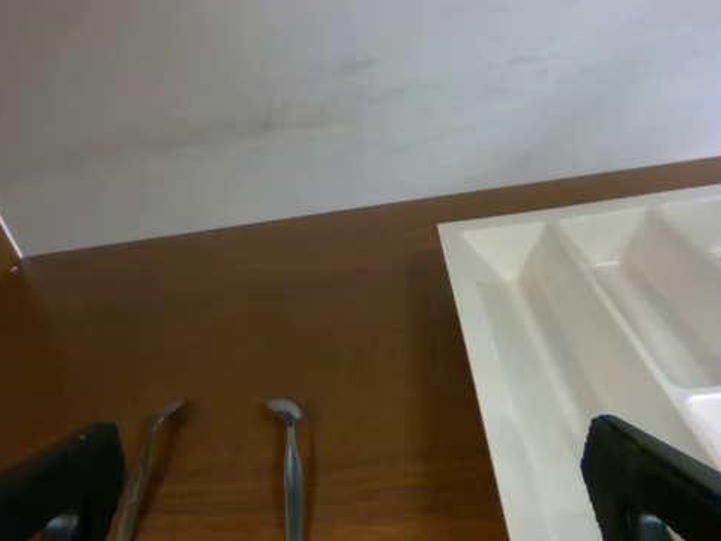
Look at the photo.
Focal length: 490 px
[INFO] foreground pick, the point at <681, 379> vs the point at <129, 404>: the point at <681, 379>
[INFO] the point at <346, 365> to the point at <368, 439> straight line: 3 inches
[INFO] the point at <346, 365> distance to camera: 14 inches
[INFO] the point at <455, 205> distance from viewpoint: 23 inches
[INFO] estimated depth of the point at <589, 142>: 22 inches
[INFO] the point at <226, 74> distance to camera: 22 inches
